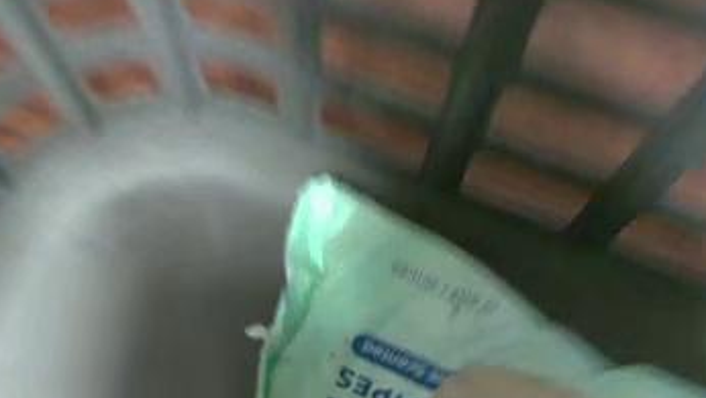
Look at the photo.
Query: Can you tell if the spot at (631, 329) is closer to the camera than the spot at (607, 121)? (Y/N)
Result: N
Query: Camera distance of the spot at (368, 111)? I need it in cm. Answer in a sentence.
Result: The spot at (368, 111) appears at a camera distance of 14.2 centimeters.
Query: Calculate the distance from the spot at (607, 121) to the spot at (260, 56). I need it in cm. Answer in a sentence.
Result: The distance from the spot at (607, 121) to the spot at (260, 56) is 6.9 centimeters.
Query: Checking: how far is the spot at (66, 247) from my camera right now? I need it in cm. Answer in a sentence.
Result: In camera coordinates, the spot at (66, 247) has a depth of 16.0 centimeters.
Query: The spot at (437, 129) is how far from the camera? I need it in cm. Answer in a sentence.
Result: The distance from the camera to the spot at (437, 129) is 13.9 centimeters.
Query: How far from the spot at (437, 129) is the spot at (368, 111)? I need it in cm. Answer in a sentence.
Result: The direct distance between the spot at (368, 111) and the spot at (437, 129) works out to 1.5 centimeters.
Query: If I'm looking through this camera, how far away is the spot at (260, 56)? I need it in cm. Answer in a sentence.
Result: The range from the camera to the spot at (260, 56) is 13.9 centimeters.
